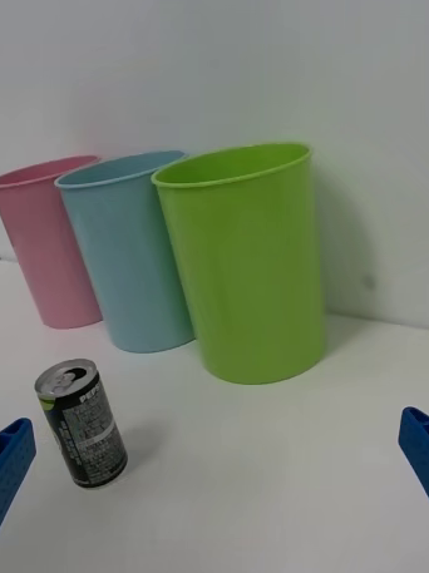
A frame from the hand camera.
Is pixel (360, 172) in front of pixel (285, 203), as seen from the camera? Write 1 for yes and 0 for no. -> 0
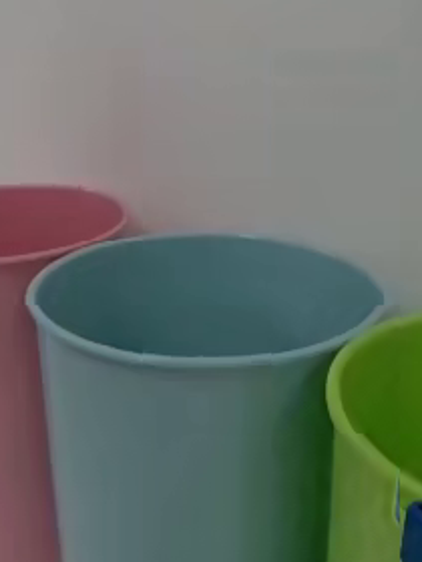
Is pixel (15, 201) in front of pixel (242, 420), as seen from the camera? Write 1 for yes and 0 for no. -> 0
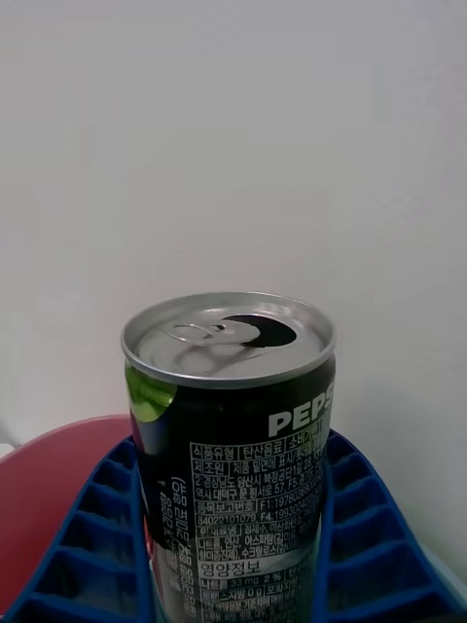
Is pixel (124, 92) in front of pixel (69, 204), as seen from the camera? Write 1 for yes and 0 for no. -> 1
